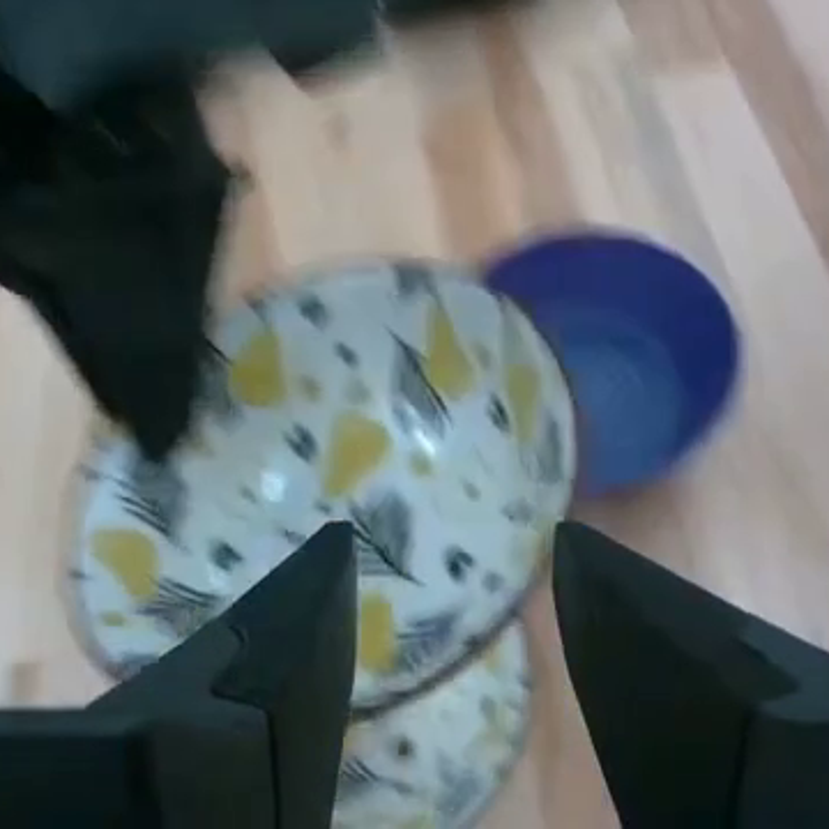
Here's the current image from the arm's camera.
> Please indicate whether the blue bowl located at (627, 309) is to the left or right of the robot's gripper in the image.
right
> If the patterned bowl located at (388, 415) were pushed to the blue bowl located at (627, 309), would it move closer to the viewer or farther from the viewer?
farther
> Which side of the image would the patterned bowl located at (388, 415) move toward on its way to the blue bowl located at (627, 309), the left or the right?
right
